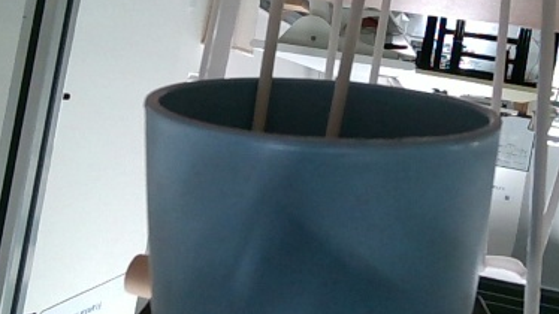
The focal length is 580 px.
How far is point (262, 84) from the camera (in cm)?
14.6
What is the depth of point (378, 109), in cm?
15.4
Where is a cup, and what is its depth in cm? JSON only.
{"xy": [320, 268], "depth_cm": 9.4}
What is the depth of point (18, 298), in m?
0.600
